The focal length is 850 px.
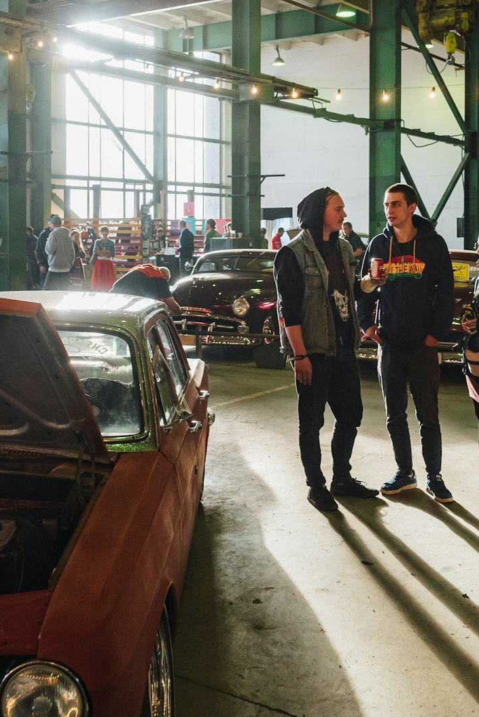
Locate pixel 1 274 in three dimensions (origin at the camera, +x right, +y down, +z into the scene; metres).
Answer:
(-3.08, -1.09, 11.06)

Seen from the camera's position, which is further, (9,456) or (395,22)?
(395,22)

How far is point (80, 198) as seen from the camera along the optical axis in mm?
26406

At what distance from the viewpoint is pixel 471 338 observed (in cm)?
466

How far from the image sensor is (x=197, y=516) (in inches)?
190

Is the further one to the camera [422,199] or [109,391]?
[422,199]

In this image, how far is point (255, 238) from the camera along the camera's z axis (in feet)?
52.0

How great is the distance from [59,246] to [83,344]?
10415mm

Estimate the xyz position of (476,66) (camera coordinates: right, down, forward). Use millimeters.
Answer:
(5933, -7289, 21147)

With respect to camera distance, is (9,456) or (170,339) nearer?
(9,456)

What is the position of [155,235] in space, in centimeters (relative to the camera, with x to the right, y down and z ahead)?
(-226, -333, 2307)

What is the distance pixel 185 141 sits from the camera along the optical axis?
29925 mm

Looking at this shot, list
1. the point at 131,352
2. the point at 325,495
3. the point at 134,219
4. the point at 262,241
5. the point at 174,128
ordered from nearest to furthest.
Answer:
the point at 131,352 → the point at 325,495 → the point at 262,241 → the point at 134,219 → the point at 174,128

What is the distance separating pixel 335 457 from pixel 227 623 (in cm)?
191

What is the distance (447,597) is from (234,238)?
1244 cm

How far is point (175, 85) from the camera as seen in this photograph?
14.5 meters

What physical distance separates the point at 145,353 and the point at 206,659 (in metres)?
1.18

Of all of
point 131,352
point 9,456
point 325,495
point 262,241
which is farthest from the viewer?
point 262,241

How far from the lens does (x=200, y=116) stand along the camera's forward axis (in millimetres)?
30573

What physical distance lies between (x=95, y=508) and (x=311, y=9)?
16.9 meters

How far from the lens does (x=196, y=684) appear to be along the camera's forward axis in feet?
9.86

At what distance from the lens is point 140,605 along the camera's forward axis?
2135mm

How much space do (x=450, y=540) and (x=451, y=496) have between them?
2.33 feet
